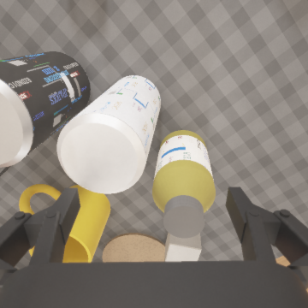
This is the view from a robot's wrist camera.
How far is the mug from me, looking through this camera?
Maybe 26.7 centimeters.
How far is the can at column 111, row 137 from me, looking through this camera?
Maybe 13.8 centimeters.
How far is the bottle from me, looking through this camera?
Maybe 19.4 centimeters.
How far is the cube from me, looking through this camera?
Maybe 30.0 centimeters.
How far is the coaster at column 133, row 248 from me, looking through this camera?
Maybe 35.5 centimeters.
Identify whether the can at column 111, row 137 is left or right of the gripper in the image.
From what I can see, left.
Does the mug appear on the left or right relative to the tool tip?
I'm going with left.
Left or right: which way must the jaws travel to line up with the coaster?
left
